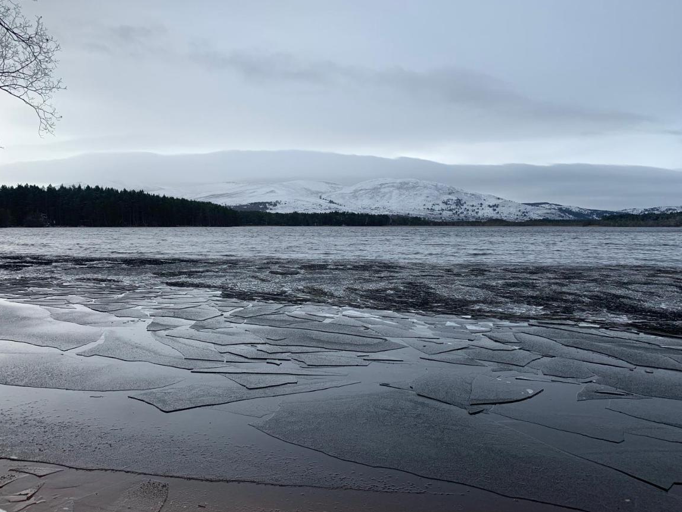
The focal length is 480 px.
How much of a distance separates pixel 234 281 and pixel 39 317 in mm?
7916

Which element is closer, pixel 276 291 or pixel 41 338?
pixel 41 338

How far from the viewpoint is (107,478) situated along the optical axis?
3811mm

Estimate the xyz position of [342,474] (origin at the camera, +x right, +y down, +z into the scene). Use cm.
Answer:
(1, 182, 402)

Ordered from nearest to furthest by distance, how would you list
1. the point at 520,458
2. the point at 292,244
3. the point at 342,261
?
the point at 520,458 → the point at 342,261 → the point at 292,244

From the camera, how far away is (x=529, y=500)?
3662 millimetres

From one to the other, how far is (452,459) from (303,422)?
1599 millimetres

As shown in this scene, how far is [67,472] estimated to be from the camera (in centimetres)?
390

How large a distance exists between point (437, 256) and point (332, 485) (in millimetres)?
30996

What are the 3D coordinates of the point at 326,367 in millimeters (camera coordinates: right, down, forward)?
(-215, 1667, 7181)

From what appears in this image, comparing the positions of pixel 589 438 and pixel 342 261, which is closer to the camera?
pixel 589 438

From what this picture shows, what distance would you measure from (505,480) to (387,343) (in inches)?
187

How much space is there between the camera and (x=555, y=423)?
5128 millimetres

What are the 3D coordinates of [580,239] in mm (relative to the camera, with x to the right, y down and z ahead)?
(34200, -2289, 68837)

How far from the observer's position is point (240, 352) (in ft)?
25.7

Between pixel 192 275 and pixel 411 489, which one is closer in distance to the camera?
pixel 411 489

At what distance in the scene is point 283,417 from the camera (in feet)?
17.2

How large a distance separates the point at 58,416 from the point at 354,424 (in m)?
3.13

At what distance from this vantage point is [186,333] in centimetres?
909

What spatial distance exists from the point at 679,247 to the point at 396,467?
5403 centimetres

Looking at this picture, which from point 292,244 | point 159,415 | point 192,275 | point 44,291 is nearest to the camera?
point 159,415

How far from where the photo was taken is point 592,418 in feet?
17.5

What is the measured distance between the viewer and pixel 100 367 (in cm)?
684
